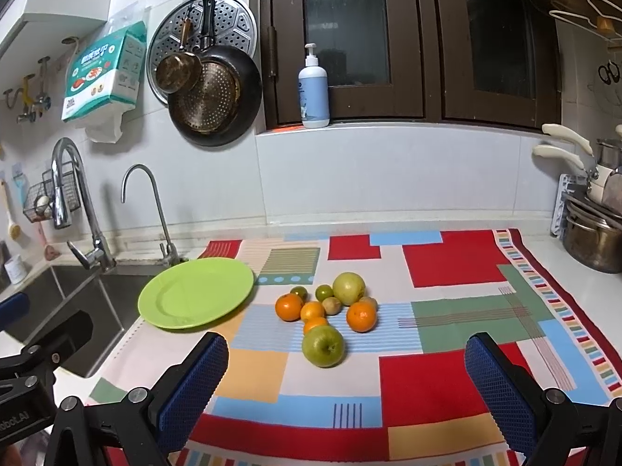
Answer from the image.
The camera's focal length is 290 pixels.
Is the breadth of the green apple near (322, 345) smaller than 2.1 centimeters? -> no
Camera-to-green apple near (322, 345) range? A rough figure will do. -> 31 centimeters
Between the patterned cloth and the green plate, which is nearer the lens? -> the patterned cloth
